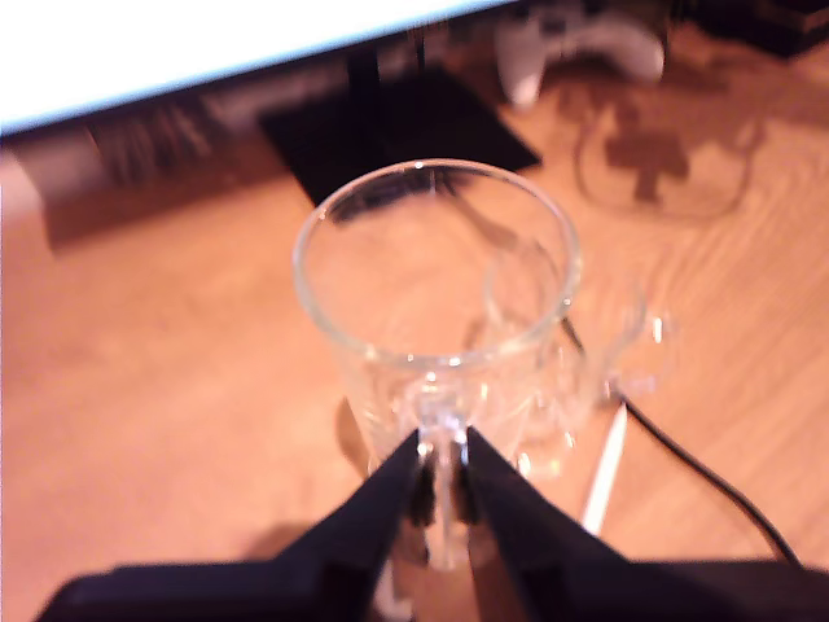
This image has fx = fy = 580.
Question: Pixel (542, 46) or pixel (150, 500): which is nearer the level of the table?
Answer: Pixel (150, 500)

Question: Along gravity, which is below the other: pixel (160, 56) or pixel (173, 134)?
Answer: Pixel (173, 134)

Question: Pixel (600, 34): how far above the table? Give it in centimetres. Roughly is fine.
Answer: Approx. 4cm

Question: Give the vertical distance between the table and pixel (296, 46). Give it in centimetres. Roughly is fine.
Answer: Approx. 12cm

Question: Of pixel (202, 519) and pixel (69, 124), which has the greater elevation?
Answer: Pixel (69, 124)

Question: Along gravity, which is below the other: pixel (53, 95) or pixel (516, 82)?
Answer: Pixel (516, 82)

